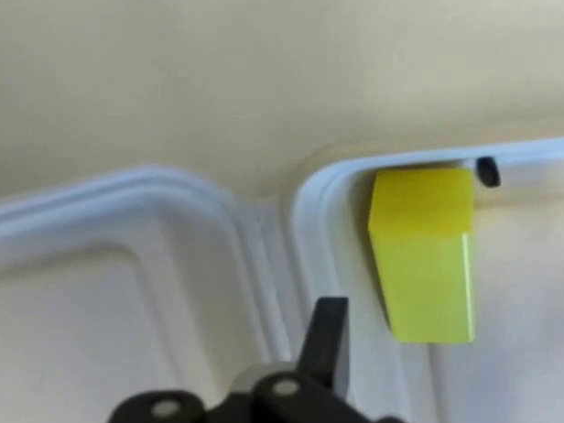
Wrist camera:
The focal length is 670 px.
- Give the depth of the block at (428,256) relative to the camera. [meters]
= 0.192
- closest to cam between point (493,367) and point (191,407)?
= point (191,407)
- Is point (345,178) farther from the camera than point (267,170)? Reply YES or NO.
= NO.
- Please give distance of point (267,170) from point (215,390). [meters]
= 0.081
- Tell me if point (395,94) is nearer to the camera than 0.1 meters. Reply YES or NO.
= NO.
- Let me know the depth of point (215,390). [meters]
= 0.247
- point (299,160) further than 0.1 meters from cam
Reply YES or NO.
= YES.
